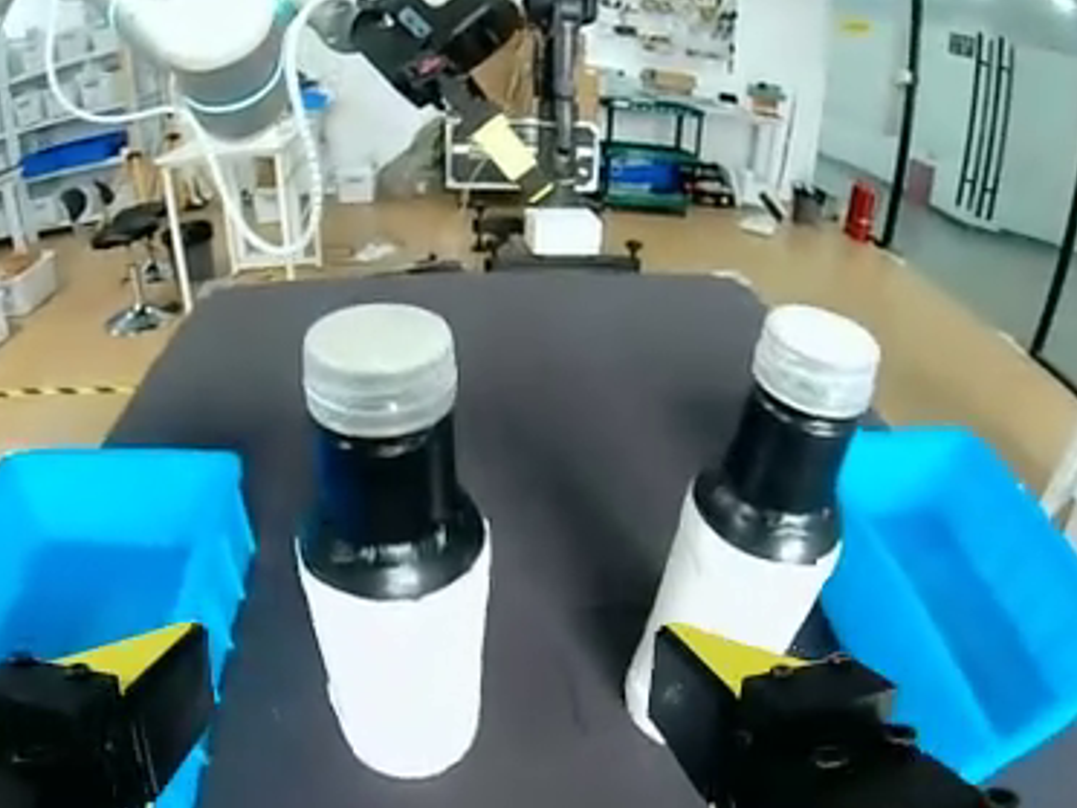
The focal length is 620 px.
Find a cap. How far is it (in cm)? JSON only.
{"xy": [380, 363], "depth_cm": 14.3}
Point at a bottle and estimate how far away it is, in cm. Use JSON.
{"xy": [754, 560], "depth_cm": 18.1}
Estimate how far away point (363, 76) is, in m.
3.510
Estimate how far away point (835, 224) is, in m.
3.799
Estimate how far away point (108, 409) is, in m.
1.809
